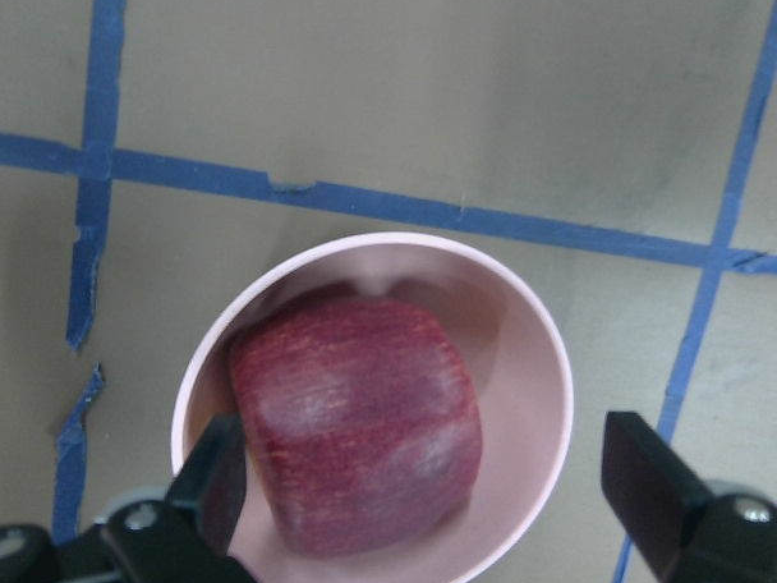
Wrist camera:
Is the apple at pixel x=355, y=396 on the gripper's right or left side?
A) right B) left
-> B
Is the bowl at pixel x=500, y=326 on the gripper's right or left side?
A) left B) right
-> B
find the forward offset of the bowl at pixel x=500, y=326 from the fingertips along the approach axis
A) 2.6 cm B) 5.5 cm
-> B
